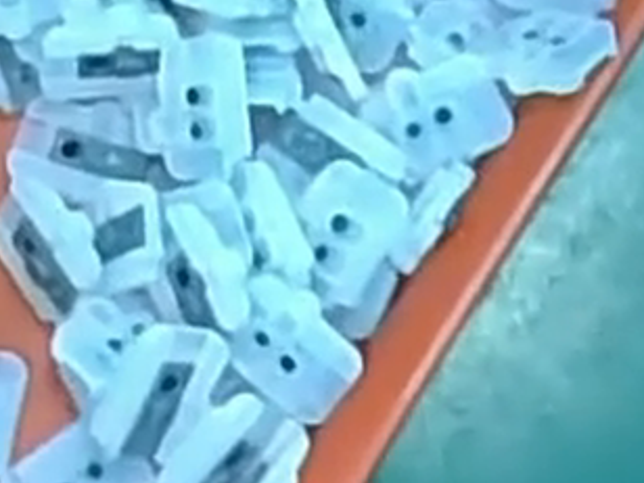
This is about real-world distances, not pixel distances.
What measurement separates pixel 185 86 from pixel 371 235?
3.6 centimetres

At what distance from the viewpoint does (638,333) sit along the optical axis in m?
0.306

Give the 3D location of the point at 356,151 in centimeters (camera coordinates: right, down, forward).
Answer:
(0.5, -1.4, 26.3)

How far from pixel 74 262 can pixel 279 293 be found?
3.2 cm

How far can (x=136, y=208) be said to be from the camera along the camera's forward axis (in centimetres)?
25.3

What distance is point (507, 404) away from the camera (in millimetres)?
305

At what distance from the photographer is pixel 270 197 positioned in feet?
0.834

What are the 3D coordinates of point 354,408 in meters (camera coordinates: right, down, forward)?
(0.005, 0.024, 0.247)

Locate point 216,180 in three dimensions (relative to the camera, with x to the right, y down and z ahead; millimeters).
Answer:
(-16, -9, 253)

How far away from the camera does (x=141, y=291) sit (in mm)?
253

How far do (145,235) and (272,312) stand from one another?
0.023 meters

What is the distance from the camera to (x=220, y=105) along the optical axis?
0.250 meters

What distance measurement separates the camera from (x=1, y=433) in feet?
0.821

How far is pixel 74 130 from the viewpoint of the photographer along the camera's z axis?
10.51 inches

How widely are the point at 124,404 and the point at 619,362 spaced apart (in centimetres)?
10.3

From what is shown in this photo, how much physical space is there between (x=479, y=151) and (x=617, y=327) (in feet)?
0.197

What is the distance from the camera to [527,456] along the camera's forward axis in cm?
30.0
